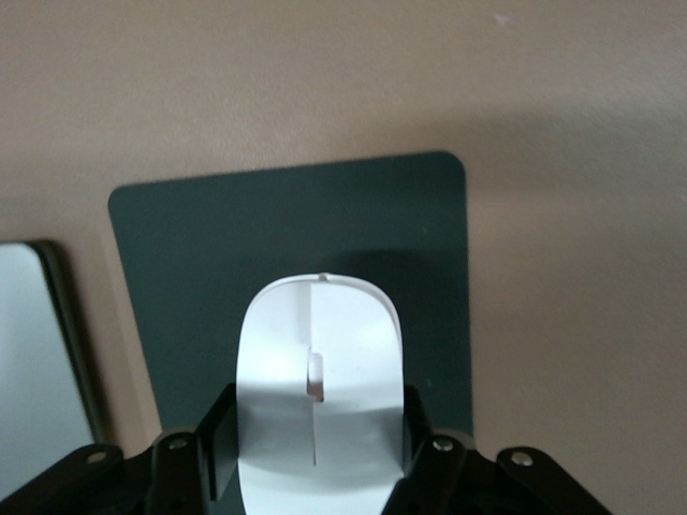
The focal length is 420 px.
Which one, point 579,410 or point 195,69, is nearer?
point 195,69

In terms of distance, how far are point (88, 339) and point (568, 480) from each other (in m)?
0.217

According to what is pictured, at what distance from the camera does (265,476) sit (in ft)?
0.464

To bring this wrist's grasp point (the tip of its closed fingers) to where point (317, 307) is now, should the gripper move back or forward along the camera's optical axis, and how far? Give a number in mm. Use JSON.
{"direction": "back", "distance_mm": 30}

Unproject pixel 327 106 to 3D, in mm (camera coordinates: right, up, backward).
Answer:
(-8, 64, -172)

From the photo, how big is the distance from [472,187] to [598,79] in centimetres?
6.1

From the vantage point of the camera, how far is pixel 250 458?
0.141 metres

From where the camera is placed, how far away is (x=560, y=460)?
20.1 cm

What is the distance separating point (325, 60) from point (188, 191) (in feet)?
0.269

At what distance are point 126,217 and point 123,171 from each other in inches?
0.83

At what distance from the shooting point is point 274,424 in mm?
138

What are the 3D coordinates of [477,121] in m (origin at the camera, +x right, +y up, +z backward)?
(0.053, 0.057, -0.167)

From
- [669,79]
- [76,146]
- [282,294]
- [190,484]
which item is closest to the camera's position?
[190,484]

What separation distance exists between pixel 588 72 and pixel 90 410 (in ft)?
0.906

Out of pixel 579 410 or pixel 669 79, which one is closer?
pixel 669 79

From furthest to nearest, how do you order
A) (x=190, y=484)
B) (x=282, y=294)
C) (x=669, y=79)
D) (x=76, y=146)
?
(x=76, y=146)
(x=669, y=79)
(x=282, y=294)
(x=190, y=484)

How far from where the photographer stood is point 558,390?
0.631ft

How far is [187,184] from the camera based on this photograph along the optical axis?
7.29 inches

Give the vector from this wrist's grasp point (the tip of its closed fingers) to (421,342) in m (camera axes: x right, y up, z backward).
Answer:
(0.045, 0.025, -0.028)

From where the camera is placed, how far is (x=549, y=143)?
0.547ft

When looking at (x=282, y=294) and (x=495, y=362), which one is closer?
(x=282, y=294)

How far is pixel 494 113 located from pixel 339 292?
98 mm

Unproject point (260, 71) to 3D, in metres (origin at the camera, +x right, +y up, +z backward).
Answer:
(-0.036, 0.079, -0.171)

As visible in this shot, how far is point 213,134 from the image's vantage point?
0.587 ft

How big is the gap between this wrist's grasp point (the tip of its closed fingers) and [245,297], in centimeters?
6.7

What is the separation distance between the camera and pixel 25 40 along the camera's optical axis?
177 mm

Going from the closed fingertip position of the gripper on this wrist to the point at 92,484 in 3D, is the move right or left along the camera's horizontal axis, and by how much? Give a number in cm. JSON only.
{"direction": "left", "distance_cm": 5.0}
